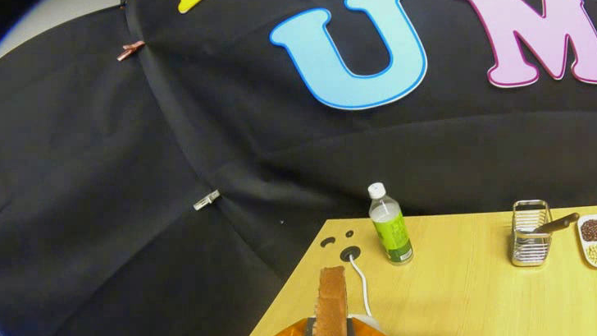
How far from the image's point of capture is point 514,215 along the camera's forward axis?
0.384 meters

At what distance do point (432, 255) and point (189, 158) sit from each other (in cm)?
80.9

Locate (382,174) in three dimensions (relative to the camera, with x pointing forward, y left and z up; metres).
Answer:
(0.668, -0.214, -0.015)

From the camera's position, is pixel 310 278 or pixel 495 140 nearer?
pixel 495 140

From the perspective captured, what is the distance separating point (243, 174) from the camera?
87.2 centimetres

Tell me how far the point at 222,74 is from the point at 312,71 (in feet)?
0.942

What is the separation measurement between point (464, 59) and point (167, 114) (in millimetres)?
893

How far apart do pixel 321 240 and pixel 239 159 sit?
0.395 metres

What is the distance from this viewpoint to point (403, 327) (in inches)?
13.92

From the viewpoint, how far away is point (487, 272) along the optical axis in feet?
1.226

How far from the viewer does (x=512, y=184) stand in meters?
0.491

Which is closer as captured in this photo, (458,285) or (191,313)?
(458,285)

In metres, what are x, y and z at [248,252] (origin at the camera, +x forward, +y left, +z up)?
(0.900, 0.186, -0.335)

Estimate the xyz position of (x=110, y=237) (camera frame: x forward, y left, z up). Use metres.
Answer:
(0.632, 0.570, -0.194)

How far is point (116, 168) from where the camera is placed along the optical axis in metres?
0.712

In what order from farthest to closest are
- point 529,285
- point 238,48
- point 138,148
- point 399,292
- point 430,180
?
point 138,148, point 238,48, point 430,180, point 399,292, point 529,285

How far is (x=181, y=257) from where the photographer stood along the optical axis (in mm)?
751

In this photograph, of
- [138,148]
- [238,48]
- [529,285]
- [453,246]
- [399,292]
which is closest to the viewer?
[529,285]

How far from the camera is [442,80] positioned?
478mm

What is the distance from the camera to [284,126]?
2.417ft

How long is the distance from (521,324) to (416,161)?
470mm

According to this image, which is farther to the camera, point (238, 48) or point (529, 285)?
point (238, 48)

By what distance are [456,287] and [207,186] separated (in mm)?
811
